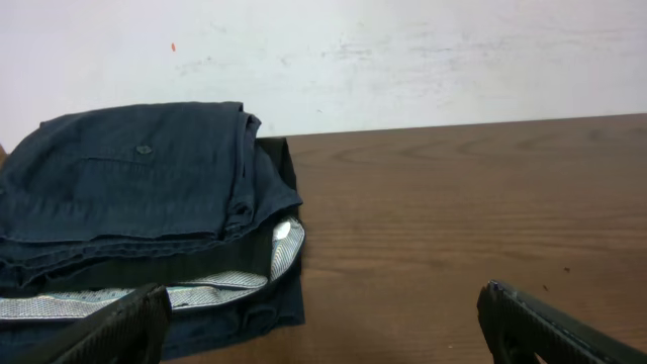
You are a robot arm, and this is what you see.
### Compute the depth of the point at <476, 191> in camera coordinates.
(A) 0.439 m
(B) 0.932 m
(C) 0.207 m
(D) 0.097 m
(A)

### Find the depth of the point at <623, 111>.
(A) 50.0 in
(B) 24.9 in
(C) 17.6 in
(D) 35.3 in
(B)

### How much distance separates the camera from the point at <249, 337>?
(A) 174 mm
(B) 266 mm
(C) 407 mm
(B)

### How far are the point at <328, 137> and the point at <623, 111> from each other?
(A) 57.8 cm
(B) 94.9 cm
(A)

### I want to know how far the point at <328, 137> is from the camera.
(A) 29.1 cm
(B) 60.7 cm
(B)

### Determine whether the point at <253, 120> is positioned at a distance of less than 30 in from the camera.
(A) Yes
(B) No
(A)

